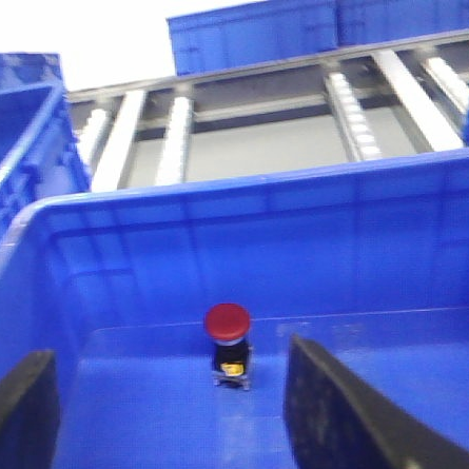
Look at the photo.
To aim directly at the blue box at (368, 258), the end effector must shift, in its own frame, down.
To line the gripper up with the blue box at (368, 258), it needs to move 6.9 inches right.
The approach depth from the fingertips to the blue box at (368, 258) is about 12.8 inches.
